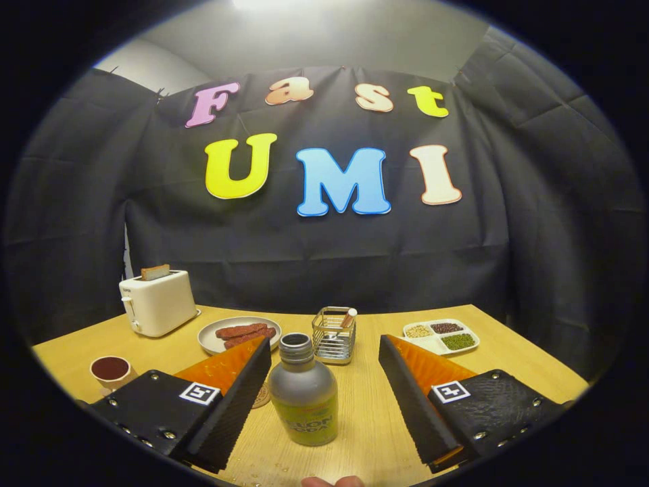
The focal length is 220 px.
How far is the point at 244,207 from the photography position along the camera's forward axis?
0.777 meters

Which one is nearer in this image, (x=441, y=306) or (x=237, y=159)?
(x=441, y=306)

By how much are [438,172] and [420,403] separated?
0.850 metres

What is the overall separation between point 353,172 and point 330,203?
157 mm

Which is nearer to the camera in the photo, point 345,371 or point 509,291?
point 345,371

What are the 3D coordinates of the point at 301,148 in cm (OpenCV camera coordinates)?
(-8.6, -41.3, 76.7)

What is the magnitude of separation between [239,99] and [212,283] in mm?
991

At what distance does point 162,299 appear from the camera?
453mm

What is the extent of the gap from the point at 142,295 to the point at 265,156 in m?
0.686

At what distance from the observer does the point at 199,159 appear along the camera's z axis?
2.623 feet

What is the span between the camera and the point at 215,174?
0.789 meters

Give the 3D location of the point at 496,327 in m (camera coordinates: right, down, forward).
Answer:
(0.430, 0.233, 0.390)

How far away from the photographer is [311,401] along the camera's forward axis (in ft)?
0.433

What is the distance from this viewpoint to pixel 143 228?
812mm

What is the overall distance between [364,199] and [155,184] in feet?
3.184

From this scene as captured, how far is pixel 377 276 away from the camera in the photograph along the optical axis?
2.411ft

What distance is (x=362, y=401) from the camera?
239 millimetres

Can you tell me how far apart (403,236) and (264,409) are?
2.268 feet

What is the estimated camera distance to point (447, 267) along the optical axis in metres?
0.688

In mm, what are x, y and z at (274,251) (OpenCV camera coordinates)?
(-176, 30, 763)

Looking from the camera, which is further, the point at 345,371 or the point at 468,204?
the point at 468,204
